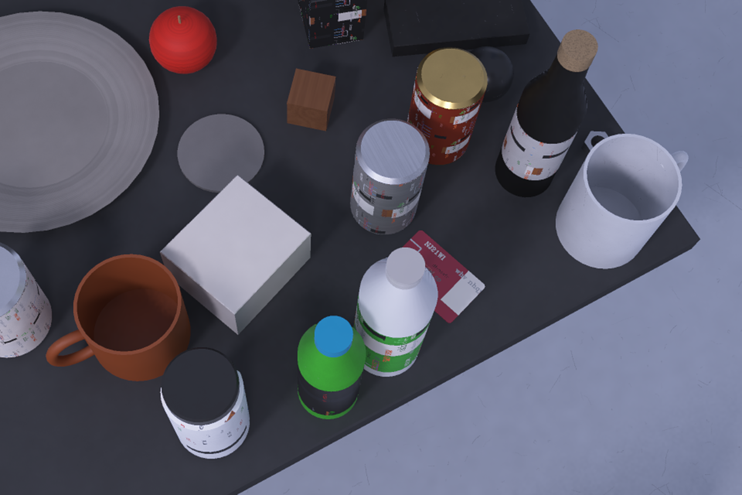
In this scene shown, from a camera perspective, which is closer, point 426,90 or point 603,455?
point 426,90

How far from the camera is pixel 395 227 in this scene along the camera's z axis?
102.1cm

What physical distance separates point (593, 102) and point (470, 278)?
0.800 feet

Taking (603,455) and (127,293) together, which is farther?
(603,455)

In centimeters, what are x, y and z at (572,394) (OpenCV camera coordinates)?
(31.3, 22.9, 163.6)

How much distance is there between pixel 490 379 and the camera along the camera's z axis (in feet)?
5.370

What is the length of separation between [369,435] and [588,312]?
0.406 meters

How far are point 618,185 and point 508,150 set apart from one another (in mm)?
128

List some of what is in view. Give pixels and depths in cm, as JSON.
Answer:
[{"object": "can", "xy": [388, 175], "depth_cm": 92.6}, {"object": "mug", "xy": [625, 192], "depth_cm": 105.9}]

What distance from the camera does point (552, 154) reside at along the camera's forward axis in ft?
3.204

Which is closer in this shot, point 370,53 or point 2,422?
point 2,422

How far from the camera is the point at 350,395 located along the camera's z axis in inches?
35.81

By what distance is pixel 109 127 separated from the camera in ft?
3.470

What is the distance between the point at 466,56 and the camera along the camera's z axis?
0.978m

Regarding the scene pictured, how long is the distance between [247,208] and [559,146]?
293mm

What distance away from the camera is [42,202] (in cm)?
101.6

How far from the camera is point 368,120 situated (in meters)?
1.085

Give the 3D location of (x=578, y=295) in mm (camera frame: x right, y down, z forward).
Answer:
(202, 46, 1027)
